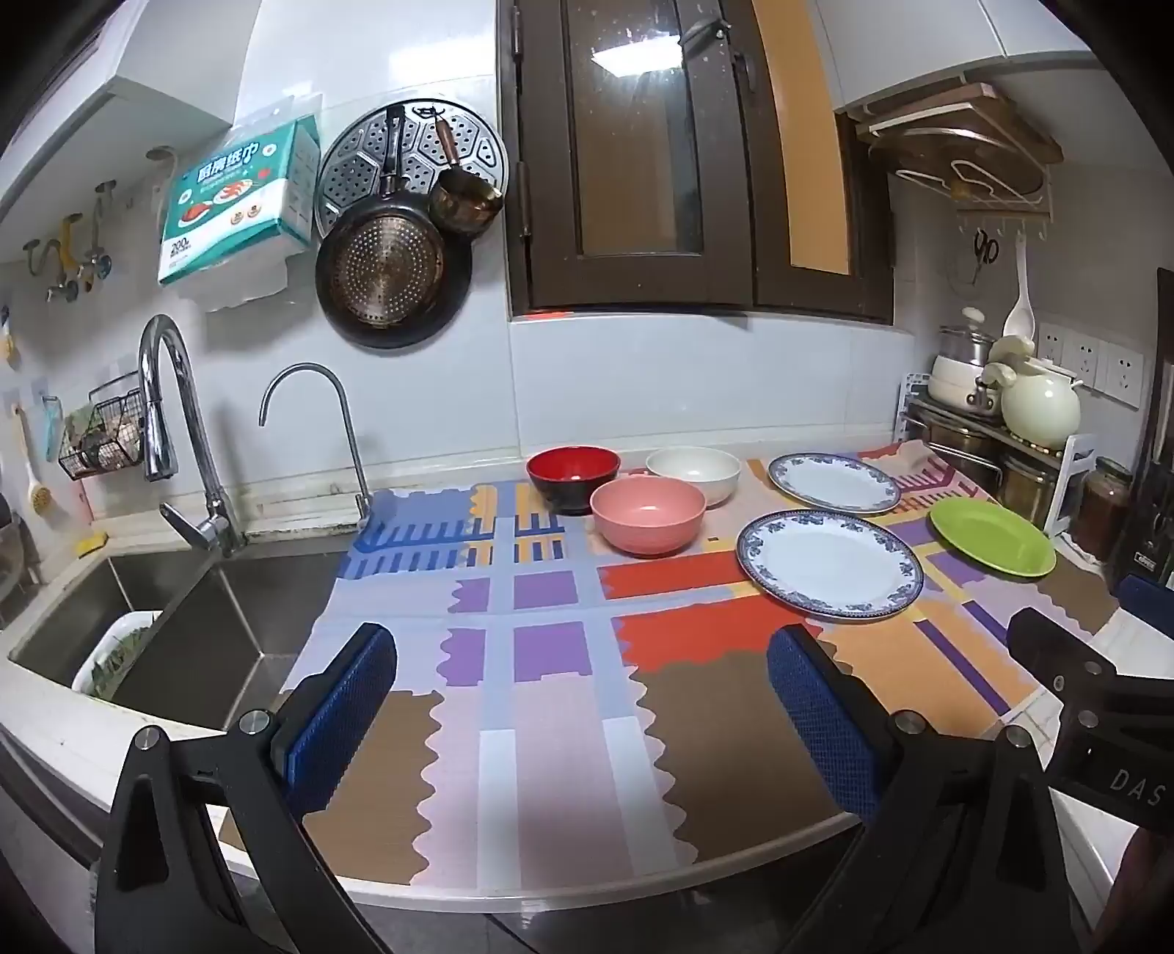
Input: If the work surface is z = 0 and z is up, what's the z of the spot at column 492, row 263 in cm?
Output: 33.0
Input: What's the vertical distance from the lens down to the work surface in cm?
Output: 26.2
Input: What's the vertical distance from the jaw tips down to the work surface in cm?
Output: 17.6
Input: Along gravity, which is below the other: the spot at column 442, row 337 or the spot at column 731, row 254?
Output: spot at column 442, row 337
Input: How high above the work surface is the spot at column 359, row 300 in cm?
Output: 30.4
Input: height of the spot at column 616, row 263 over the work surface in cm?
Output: 32.1
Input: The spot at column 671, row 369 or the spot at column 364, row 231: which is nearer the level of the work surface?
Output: spot at column 671, row 369
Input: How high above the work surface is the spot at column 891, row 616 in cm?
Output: 0.0
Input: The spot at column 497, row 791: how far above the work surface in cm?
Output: 0.0
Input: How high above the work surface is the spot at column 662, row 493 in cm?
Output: 3.9
